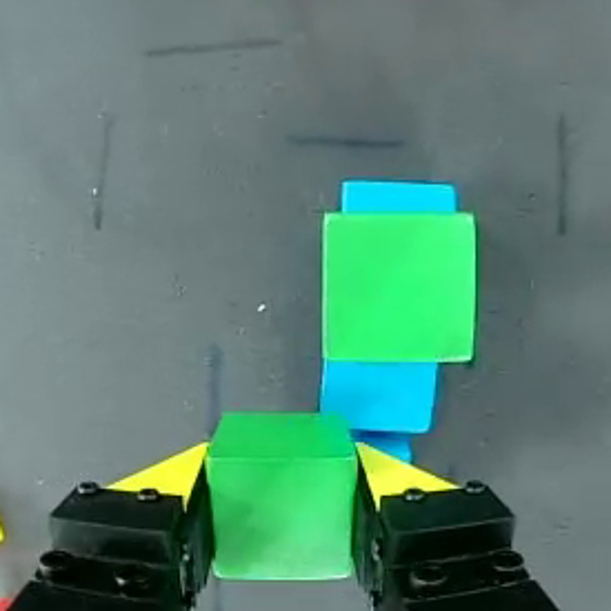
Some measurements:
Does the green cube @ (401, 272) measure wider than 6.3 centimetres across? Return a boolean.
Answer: False
